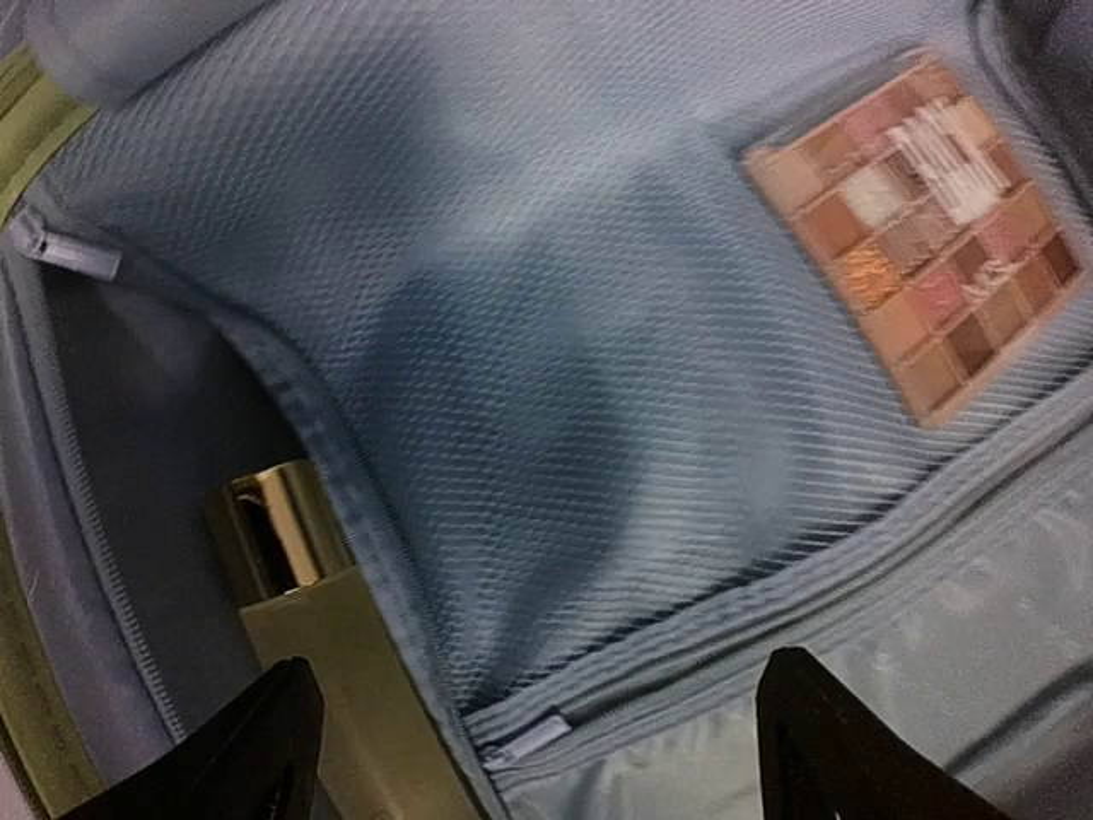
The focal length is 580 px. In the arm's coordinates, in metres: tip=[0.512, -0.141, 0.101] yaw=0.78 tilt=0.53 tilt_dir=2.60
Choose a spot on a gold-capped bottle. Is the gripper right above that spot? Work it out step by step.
Gold-capped bottle: pixel (325, 598)
Spot straight below the gripper: (566, 586)
Gap right in the picture ≈ -0.076 m
Gap up in the picture ≈ -0.006 m
Picture right, in the arm's axes = (cos(yaw), sin(yaw)) = (cos(0.78), sin(0.78)) = (0.711, 0.703)
Picture up, in the arm's axes = (-sin(yaw), cos(yaw)) = (-0.703, 0.711)
Move = gap right · picture right + gap up · picture up = -0.076 · (0.711, 0.703) + (-0.006) · (-0.703, 0.711) = (-0.050, -0.058) m
New position = tip + move = (0.512, -0.141) + (-0.050, -0.058) = (0.462, -0.199) m
Distance to move = √((-0.050)² + (-0.058)²) = 0.077 m
Lined up (within 0.02 m)? 0.077 ≥ 0.02, so no
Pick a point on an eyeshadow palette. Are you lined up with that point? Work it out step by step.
Eyeshadow palette: pixel (914, 231)
Spot straight below the gripper: (566, 586)
Gap right in the picture ≈ 0.115 m
Gap up in the picture ≈ 0.112 m
Picture right, in the arm's axes = (cos(yaw), sin(yaw)) = (cos(0.78), sin(0.78)) = (0.711, 0.703)
Picture up, in the arm's axes = (-sin(yaw), cos(yaw)) = (-0.703, 0.711)
Move = gap right · picture right + gap up · picture up = 0.115 · (0.711, 0.703) + 0.112 · (-0.703, 0.711) = (0.003, 0.160) m
New position = tip + move = (0.512, -0.141) + (0.003, 0.160) = (0.515, 0.019) m
Distance to move = √(0.003² + 0.160²) = 0.160 m
Lined up (within 0.02 m)? 0.160 ≥ 0.02, so no
